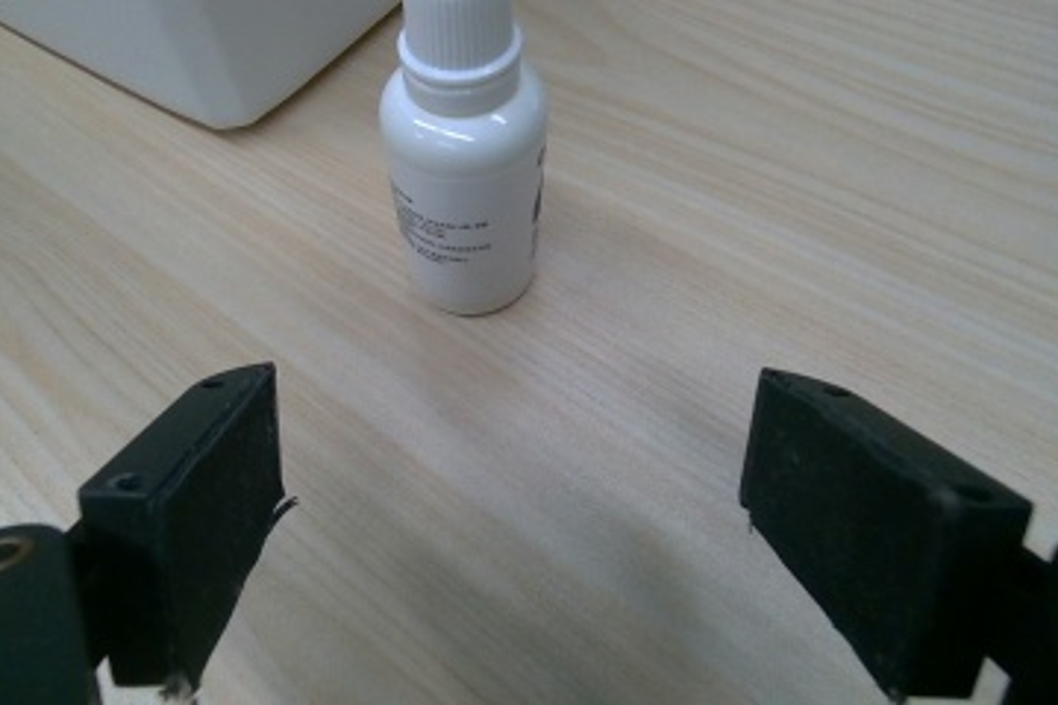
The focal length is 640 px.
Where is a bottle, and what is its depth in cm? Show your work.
Location: (468, 163)
Edge pixels: (389, 158), (542, 158)
Apparent size = 542 - 389 = 153 px
Real size ≈ 2.8 cm
Distance from the camera = focal length · real size / apparent size = 640 · 2.8 / 153 = 11.7 cm
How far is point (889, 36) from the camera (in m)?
0.193
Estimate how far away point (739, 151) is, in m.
0.174
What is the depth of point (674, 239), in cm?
16.0
